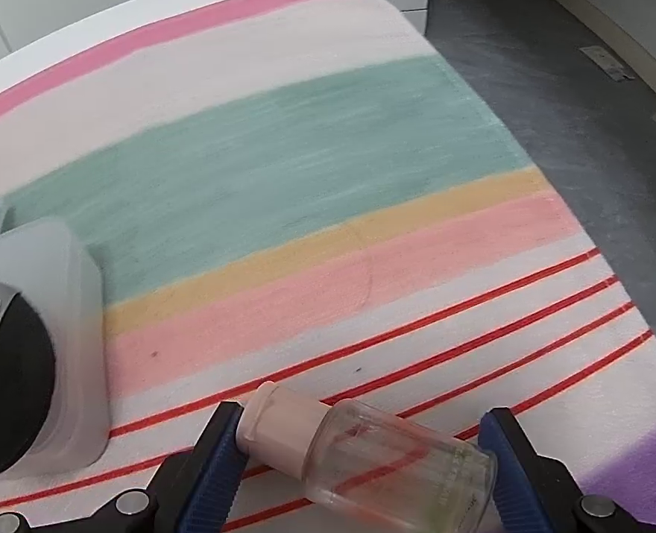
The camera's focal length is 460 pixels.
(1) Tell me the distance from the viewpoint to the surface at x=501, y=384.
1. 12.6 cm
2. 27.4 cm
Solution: 1. 12.6 cm
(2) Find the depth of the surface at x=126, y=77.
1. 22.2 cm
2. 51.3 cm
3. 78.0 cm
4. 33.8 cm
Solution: 1. 22.2 cm
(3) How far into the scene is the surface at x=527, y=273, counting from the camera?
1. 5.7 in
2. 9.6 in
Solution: 1. 5.7 in
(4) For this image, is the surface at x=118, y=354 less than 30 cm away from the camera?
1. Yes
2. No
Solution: 1. Yes
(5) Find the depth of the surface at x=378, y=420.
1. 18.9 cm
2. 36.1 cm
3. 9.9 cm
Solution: 3. 9.9 cm
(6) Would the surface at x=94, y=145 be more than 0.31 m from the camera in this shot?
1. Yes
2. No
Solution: 2. No
